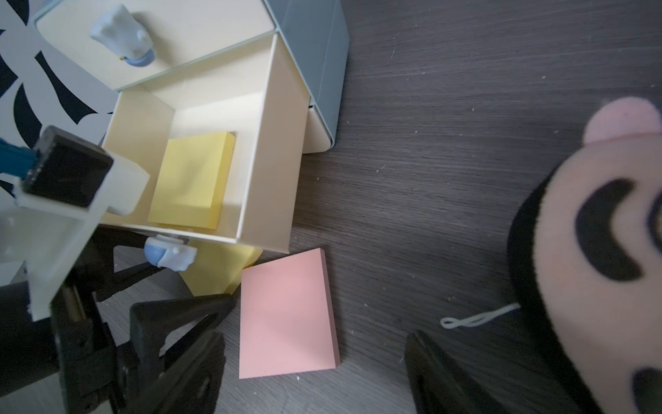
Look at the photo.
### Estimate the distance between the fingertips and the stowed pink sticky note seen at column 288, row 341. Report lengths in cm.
8.5 cm

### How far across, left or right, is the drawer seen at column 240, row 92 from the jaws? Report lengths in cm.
Left 7.1 cm

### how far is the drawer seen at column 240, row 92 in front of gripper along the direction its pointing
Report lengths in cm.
16.1 cm

